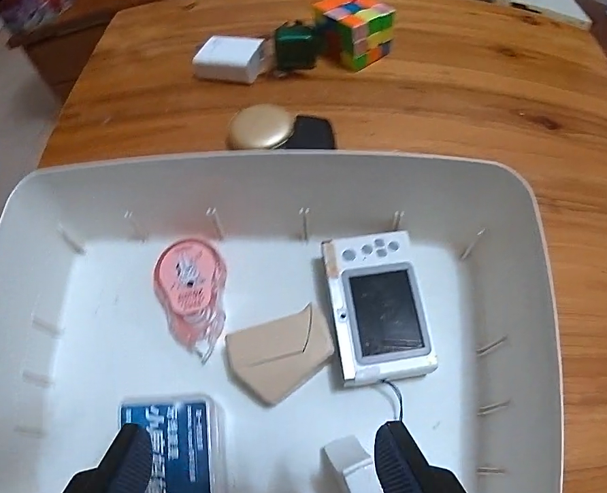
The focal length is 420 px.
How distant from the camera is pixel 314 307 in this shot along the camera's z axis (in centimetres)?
23.7

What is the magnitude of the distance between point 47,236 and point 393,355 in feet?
0.787

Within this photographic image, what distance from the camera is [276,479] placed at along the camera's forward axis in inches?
8.44

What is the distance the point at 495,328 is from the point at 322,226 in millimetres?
125

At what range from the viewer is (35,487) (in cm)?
20.5

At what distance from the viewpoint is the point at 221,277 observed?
261 millimetres

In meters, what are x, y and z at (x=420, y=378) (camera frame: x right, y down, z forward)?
(0.072, 0.077, 0.239)

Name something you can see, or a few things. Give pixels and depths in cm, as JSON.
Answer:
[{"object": "black adapter", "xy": [314, 132], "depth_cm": 30.4}, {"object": "green cube", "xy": [297, 43], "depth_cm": 34.7}, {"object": "gold compact", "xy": [258, 130], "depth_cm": 31.6}, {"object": "colour puzzle cube", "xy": [354, 18], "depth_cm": 33.1}, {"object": "white plug", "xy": [225, 60], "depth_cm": 34.8}, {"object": "wooden table", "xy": [564, 111], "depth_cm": 35.1}]

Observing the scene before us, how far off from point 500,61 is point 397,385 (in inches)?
14.01

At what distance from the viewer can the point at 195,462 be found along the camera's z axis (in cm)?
19.1

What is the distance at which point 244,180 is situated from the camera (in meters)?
0.235

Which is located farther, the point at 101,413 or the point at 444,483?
the point at 101,413

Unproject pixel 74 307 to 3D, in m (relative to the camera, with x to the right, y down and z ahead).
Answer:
(-0.165, 0.039, 0.269)

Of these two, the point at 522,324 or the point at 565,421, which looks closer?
the point at 522,324

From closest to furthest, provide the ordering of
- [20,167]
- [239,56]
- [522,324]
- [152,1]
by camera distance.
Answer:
1. [522,324]
2. [239,56]
3. [152,1]
4. [20,167]

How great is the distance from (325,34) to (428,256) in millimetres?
230

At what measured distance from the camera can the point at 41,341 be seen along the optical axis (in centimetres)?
24.0

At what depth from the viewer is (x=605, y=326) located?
249mm
